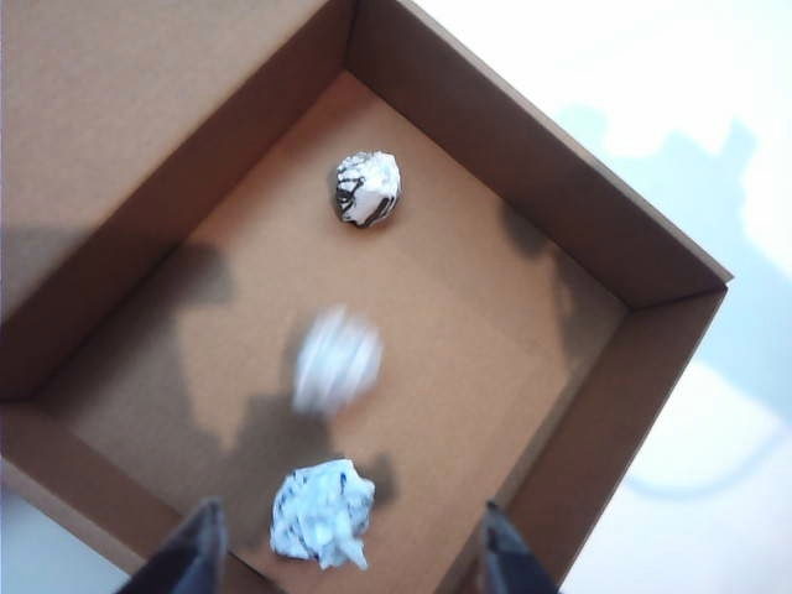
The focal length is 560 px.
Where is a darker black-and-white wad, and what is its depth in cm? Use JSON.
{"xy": [368, 188], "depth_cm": 23.2}
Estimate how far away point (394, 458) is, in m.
0.243
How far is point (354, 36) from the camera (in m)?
0.240
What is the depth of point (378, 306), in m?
0.251
